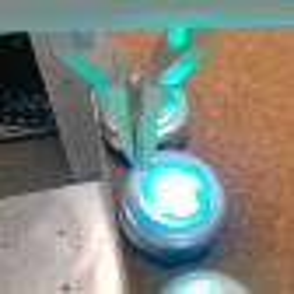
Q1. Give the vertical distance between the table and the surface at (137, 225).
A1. 3.7 cm

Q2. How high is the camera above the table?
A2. 24.2 cm

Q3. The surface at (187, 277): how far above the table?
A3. 3.2 cm

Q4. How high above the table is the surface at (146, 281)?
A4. 0.0 cm

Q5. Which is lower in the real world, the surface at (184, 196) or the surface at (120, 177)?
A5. The surface at (120, 177)

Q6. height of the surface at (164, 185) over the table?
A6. 4.5 cm

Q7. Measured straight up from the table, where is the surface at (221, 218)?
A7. 3.4 cm

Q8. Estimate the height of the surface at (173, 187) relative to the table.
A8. 4.4 cm

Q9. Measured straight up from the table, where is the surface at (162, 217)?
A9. 4.3 cm

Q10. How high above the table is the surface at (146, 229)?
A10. 3.8 cm

